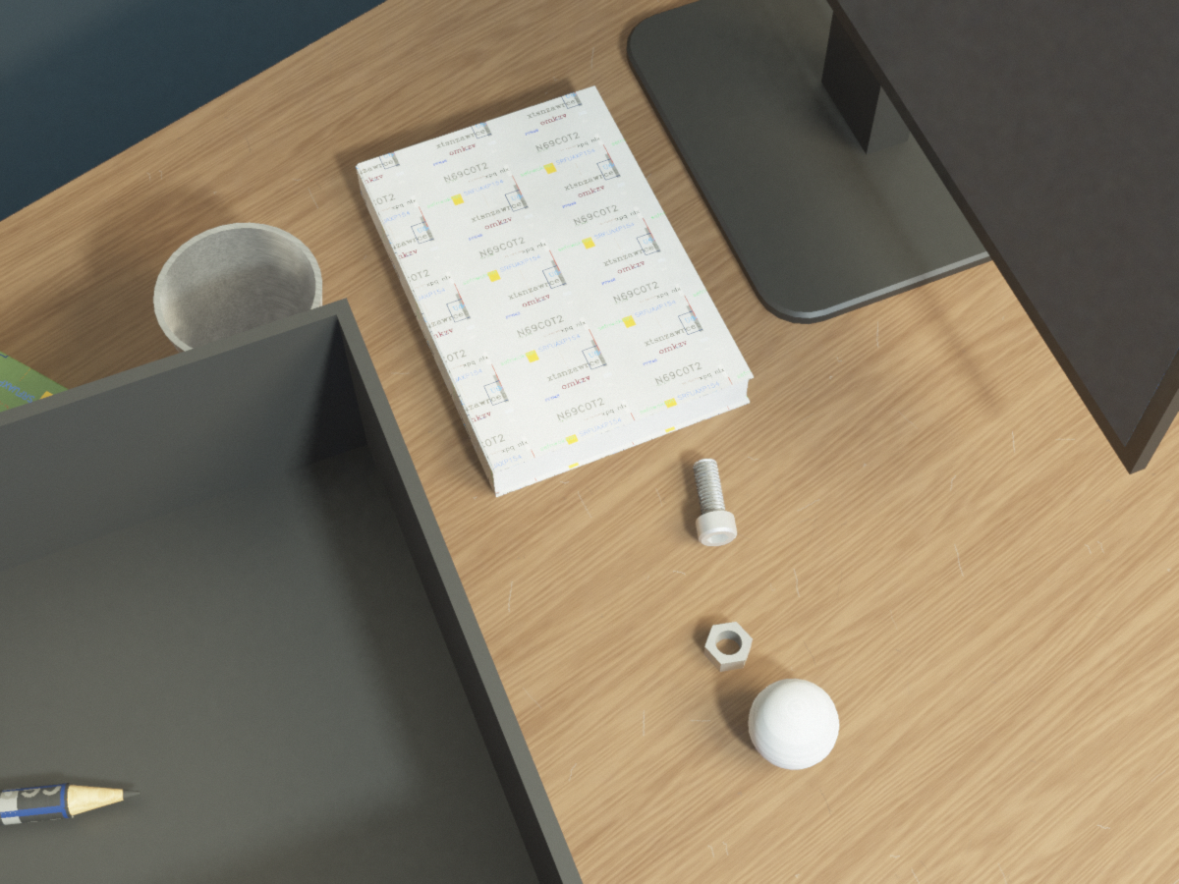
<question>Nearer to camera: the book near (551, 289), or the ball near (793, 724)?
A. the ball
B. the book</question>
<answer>A</answer>
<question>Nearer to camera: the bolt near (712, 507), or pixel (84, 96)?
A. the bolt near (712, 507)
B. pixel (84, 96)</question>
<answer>A</answer>
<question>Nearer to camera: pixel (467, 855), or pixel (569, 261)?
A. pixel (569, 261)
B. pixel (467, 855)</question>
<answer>B</answer>
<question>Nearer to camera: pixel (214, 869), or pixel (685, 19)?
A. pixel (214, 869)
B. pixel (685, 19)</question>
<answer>A</answer>
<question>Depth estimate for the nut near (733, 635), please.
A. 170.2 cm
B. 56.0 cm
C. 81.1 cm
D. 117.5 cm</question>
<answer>C</answer>
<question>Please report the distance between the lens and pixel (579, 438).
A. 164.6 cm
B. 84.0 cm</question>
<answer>B</answer>
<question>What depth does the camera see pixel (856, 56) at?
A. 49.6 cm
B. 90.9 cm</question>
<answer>B</answer>
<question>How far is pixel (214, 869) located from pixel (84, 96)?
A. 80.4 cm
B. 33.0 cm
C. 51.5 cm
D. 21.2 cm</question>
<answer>A</answer>
